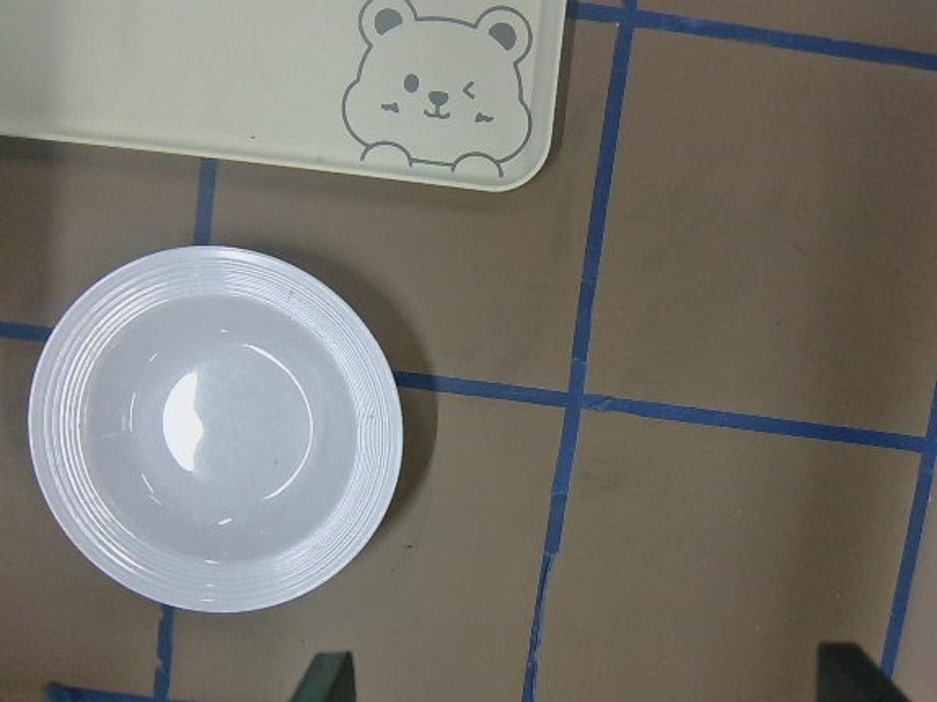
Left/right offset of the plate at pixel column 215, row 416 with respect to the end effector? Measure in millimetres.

left: 208

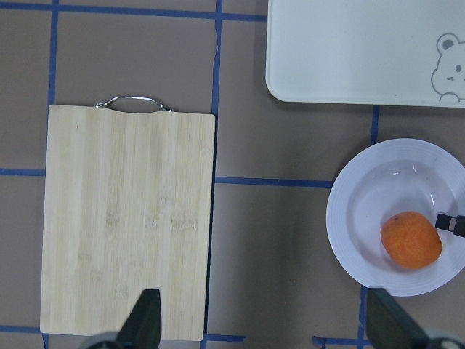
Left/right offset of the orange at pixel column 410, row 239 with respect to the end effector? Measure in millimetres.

right: 224

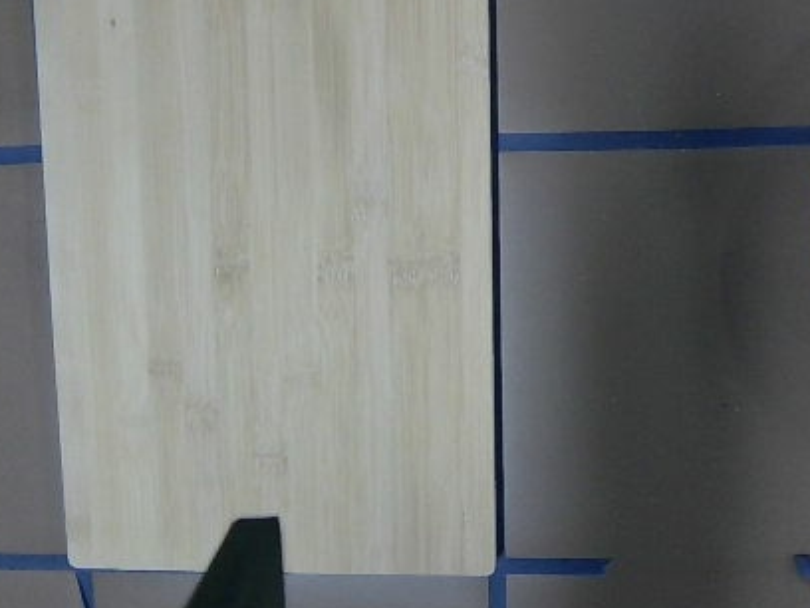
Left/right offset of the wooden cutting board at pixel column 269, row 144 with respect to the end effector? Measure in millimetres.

left: 129

